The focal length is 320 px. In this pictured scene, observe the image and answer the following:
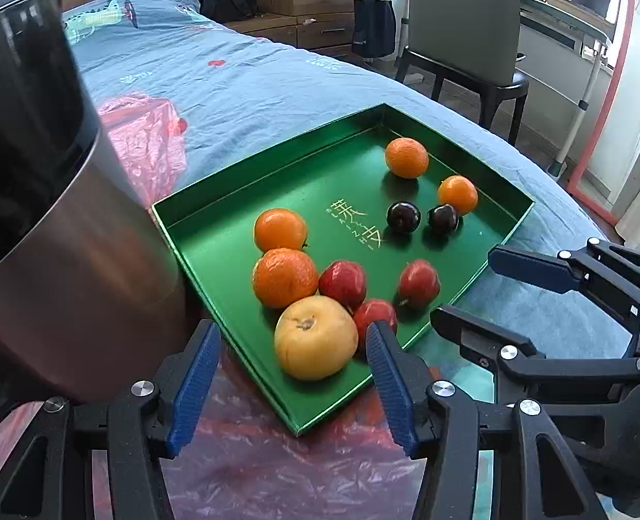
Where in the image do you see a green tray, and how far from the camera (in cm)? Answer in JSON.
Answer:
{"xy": [330, 176], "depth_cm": 31.5}

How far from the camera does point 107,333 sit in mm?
128

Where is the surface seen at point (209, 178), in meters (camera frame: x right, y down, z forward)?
(-0.101, -0.075, 0.270)

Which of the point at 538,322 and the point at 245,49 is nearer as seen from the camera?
the point at 538,322

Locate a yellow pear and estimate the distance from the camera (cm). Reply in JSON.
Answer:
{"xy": [315, 338], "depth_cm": 17.3}

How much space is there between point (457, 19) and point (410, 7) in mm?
193

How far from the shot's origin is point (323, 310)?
18.4 cm

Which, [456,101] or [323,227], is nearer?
[323,227]

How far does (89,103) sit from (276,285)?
15.1 cm

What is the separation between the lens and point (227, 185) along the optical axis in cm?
28.9

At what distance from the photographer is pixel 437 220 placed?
0.261m

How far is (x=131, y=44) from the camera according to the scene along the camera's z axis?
0.741 metres

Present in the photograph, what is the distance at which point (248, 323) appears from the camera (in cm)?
22.1

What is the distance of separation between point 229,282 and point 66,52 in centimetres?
19.8

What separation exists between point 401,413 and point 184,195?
25.7cm

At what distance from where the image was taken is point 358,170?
323 mm

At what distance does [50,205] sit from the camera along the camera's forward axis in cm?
7.9

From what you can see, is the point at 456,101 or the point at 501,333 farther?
the point at 456,101

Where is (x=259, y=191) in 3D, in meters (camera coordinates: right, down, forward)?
(-0.058, -0.067, 0.300)

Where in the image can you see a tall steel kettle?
[6,155]
